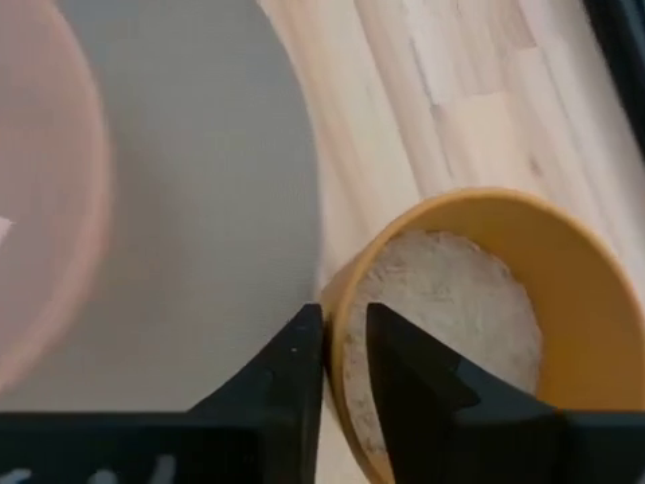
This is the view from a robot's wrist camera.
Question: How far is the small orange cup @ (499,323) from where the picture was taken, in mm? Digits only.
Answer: 129

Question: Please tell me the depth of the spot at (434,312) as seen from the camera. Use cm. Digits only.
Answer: 12.3

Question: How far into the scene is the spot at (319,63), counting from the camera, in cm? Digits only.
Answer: 21.7

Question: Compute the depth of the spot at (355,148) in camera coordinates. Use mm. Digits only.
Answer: 213

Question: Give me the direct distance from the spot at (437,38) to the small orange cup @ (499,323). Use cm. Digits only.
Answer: 17.0

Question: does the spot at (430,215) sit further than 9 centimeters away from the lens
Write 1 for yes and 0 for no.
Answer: 1

